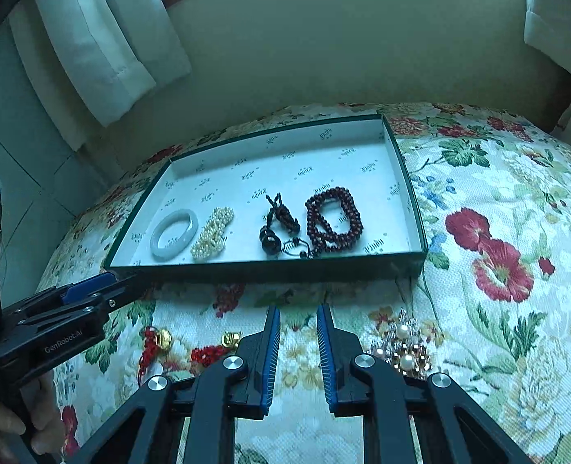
1. I want to know how far point [276, 173] is from the camera. Use a full sentence.
From the lens, point [276, 173] is about 29.9 cm away.
2. Find the real distance, not the image one, between point [492, 180] and point [315, 216]. Use a full sentence.
The direct distance between point [492, 180] and point [315, 216] works out to 20.4 cm.
3. Next, the distance between point [514, 233] and point [508, 296]. Use a full sentence.
Measured in 3D, the distance from point [514, 233] to point [508, 296] is 6.8 cm.
4. What distance is there between point [276, 173] and point [438, 314]? Use a full sentence.
Point [438, 314] lies at a distance from point [276, 173] of about 23.2 cm.
5. Going by depth from the camera, is point [514, 233] the nearer one relative to point [492, 180]?
Yep
6. Point [438, 314] — depth? Use a full sentence.
The camera depth at point [438, 314] is 14.2 cm.
7. Am I right that point [508, 296] is closer to the camera than point [315, 216], or not?
Yep
